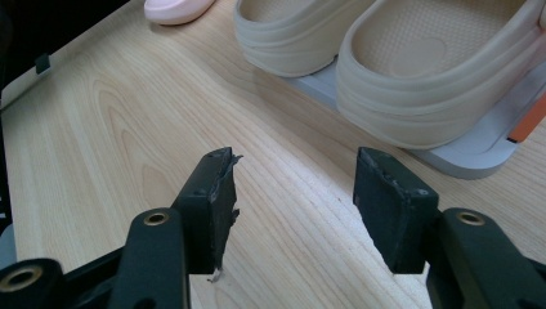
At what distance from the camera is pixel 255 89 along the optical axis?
0.254 meters

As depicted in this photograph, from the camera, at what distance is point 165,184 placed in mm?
227

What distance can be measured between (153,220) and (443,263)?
0.071 meters

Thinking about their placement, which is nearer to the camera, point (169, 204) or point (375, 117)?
point (375, 117)

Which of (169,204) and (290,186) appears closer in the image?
(290,186)

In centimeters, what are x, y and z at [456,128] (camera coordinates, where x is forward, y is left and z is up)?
(15.4, -10.2, 1.4)

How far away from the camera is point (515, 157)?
0.164 meters

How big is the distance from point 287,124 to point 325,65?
57 millimetres

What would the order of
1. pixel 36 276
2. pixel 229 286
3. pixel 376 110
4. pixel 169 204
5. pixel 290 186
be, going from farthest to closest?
pixel 169 204 > pixel 290 186 > pixel 229 286 > pixel 376 110 > pixel 36 276

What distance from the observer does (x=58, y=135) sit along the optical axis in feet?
1.002

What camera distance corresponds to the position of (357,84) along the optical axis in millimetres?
151

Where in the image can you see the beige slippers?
[439,71]

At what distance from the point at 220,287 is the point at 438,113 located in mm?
158

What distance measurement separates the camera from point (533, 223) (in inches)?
5.69

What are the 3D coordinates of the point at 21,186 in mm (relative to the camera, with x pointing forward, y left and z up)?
(280, 253, -32)

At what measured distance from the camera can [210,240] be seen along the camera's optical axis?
0.237ft

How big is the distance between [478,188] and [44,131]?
41.3cm

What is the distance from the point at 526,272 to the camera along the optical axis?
0.173 ft
